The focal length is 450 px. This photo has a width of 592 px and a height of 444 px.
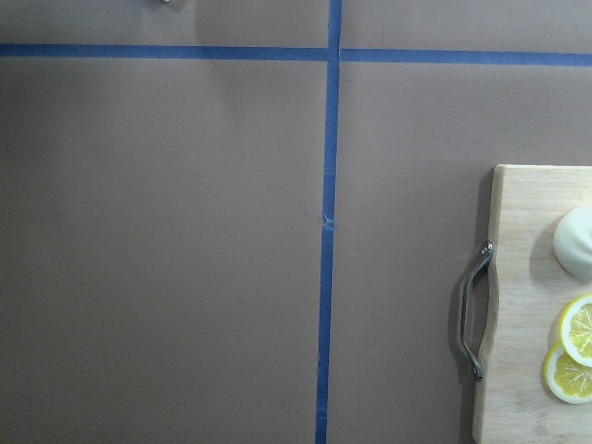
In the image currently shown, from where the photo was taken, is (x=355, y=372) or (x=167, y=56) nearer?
(x=167, y=56)

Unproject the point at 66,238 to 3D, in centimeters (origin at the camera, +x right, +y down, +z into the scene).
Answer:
(-19.1, 1.4, 36.9)

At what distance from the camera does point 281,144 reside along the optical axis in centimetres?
36.0

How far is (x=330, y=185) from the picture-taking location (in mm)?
364

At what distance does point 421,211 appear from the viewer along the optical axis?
14.41 inches

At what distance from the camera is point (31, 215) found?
367mm

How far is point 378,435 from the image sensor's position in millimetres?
390

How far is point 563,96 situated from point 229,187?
0.276 meters

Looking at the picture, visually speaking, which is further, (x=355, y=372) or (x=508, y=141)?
(x=355, y=372)

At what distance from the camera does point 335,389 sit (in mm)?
385

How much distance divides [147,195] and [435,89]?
0.811 feet

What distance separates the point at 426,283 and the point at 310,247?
0.333 feet

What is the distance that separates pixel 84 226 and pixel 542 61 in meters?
0.392

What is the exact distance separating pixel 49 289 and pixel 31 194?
0.081 meters

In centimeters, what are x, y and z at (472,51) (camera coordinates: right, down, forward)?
(13.8, -13.4, 35.0)

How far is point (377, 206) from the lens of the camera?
1.201 feet

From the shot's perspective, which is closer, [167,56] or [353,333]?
[167,56]

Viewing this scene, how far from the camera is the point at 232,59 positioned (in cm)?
35.2

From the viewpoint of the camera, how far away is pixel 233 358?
0.382 meters

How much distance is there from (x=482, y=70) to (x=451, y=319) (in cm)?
20.4

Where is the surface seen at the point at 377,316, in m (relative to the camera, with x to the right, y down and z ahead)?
(0.069, 0.080, 0.377)
